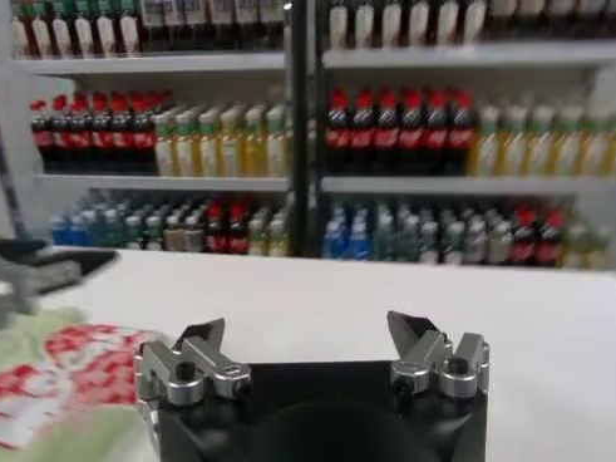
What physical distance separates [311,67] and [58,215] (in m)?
1.046

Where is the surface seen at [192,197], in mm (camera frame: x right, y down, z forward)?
(-443, -127, 1584)

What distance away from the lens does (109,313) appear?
0.466m

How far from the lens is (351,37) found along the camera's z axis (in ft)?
3.906

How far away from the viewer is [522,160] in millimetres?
1204

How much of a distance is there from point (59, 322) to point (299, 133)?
0.831 m

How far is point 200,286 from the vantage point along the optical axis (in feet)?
1.707

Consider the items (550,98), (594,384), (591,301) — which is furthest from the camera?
(550,98)

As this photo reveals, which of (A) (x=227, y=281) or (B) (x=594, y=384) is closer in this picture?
(B) (x=594, y=384)

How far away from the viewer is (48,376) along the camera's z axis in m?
0.372

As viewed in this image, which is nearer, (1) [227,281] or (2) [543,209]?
(1) [227,281]

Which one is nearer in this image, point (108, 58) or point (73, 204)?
point (108, 58)

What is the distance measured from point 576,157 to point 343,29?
75.0 centimetres

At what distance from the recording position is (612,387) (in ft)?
1.205

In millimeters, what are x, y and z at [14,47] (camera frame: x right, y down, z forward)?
(-928, -580, 1286)

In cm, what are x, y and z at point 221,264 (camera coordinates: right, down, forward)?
(-12.0, 4.6, 57.1)

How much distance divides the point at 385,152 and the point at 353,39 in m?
0.333

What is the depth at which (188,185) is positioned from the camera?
132.5 cm

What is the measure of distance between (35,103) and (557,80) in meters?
1.747

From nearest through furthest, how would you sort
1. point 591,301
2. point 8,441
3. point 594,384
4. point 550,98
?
point 8,441
point 594,384
point 591,301
point 550,98

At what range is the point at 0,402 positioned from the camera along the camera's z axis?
34.2 cm

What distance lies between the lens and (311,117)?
1148 millimetres

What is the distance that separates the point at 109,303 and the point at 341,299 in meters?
0.275
